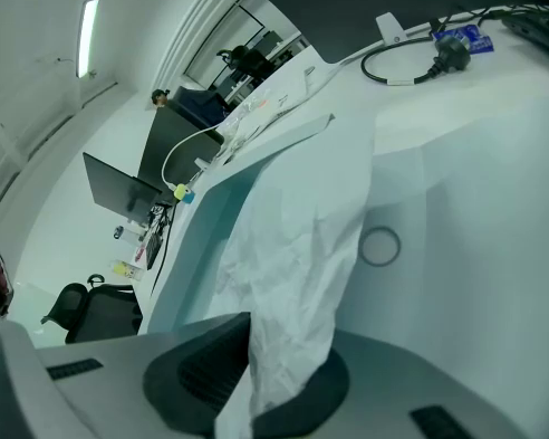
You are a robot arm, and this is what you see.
Input: How far into the scene is pixel (382, 263), counting from the camera? Measure in millimetres.
Output: 104 millimeters or so.
Input: How far into the scene is pixel (360, 294), counting from the camera? Measure in millimetres.
Output: 104 millimeters or so.
Input: How far into the scene is pixel (263, 149), counting from the camera? Measure in millimetres.
Output: 165 millimeters or so.
Input: How far into the scene is pixel (381, 194), counting from the camera? Measure in millimetres.
Output: 127 millimeters or so.
Input: How far into the scene is pixel (170, 124), counting from the camera? Measure in millimetres.
Output: 441 millimeters or so.
Input: How far into the scene is pixel (206, 173), counting from the camera? Measure in millimetres.
Output: 573 millimeters or so.
Input: what is distance of pixel (114, 143) to the camera
Measure in millimetres.
Output: Approximately 2166 millimeters.
Input: Distance between pixel (170, 124) and pixel (381, 194) please
Measure in millimetres.
Output: It comes to 593 millimeters.
